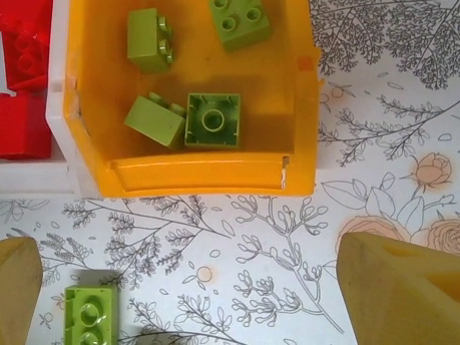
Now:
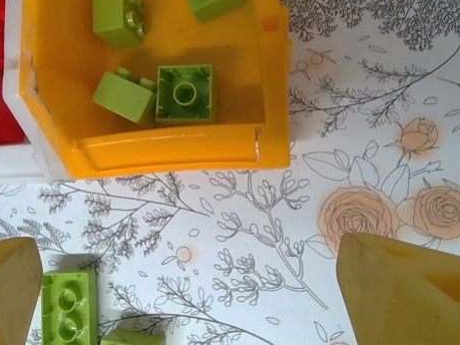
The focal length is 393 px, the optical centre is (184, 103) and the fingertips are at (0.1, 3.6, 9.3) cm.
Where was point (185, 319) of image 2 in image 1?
[204, 338]
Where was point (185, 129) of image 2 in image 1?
[215, 155]
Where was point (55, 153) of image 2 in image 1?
[89, 172]
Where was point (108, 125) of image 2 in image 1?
[136, 146]
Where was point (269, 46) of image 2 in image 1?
[302, 84]
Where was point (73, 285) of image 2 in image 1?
[95, 300]
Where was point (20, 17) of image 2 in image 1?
[65, 44]
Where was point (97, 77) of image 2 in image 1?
[129, 100]
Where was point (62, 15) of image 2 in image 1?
[102, 42]
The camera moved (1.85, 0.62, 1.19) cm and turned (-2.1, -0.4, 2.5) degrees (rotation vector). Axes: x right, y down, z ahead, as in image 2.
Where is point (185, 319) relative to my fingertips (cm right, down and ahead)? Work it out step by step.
Same point in image 1: (204, 338)
Lens distortion: small
Corrected for the turn = (204, 338) rotated by (2.1, 0.4, -2.5) degrees = (216, 318)
Disparity in x = 216 - 185 = 31 px
Pixels from centre = 216 - 184 = 32 px
Depth = (focal length · move right - pixels from centre · move ahead) / disparity = (393 · 1.85 - 32 · 1.19) / 31 = (727.05 - 38.08) / 31 = 688.97 / 31 = 22.2 cm
Right of the camera = (x - centre x) · depth / focal length = (185 - 184) · 22.2 / 393 = 0.1 cm
Down from the camera = (y - centre y) · depth / focal length = (319 - 103) · 22.2 / 393 = 12.2 cm
From the fingertips = (right, down, depth) - fingertips = (0.1, 12.2, 22.2) - (0.1, 3.6, 9.3) = (0.0, 8.6, 12.9) cm
Between the fingers? no
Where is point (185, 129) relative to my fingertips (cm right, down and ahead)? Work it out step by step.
Same point in image 1: (215, 155)
Lens distortion: small
Corrected for the turn = (215, 155) rotated by (2.1, 0.4, -2.5) degrees = (220, 139)
Disparity in x = 220 - 185 = 35 px
Pixels from centre = 220 - 184 = 36 px
Depth = (focal length · move right - pixels from centre · move ahead) / disparity = (393 · 1.85 - 36 · 1.19) / 35 = (727.05 - 42.84) / 35 = 684.21 / 35 = 19.5 cm
Right of the camera = (x - centre x) · depth / focal length = (185 - 184) · 19.5 / 393 = 0.0 cm
Down from the camera = (y - centre y) · depth / focal length = (129 - 103) · 19.5 / 393 = 1.3 cm
From the fingertips = (right, down, depth) - fingertips = (0.0, 1.3, 19.5) - (0.1, 3.6, 9.3) = (-0.1, -2.3, 10.2) cm
Between the fingers? no
